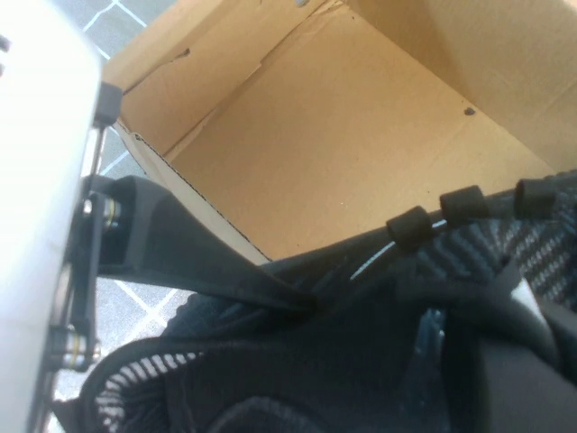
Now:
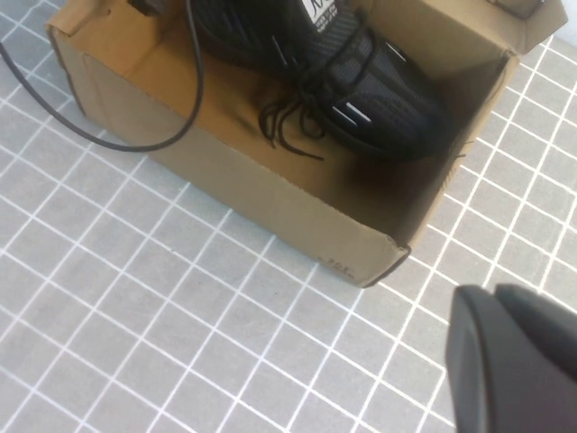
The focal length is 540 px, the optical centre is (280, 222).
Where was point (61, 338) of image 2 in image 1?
out of view
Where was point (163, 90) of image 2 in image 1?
[253, 147]
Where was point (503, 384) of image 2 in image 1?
on the gripper
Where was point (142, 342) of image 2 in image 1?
out of view
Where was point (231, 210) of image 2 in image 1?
hidden
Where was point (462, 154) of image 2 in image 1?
out of view
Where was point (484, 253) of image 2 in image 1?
out of view
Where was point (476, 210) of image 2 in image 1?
out of view
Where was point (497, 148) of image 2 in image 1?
out of view
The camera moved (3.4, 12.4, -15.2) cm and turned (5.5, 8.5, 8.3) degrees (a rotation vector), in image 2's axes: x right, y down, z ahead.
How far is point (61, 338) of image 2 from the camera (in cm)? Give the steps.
Same point in image 1: out of view, so can't triangulate
Estimated depth ≈ 46.0 cm
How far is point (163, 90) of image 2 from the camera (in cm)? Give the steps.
Same point in image 1: (253, 147)
Lens distortion: small
With the camera's turn undone = (253, 147) rotated by (-5.5, -8.5, -8.3) degrees = (165, 209)
Disparity in y = 209 − 90 = 119 px
Pixels from centre = 209 − 222 = -13 px
Depth = (focal length × move down − pixels from centre × move ahead) / disparity = (540 × 12.4 − (-13) × (-15.2)) / 119 = (6696 − 197.6) / 119 = 6498.4 / 119 = 54.6 cm
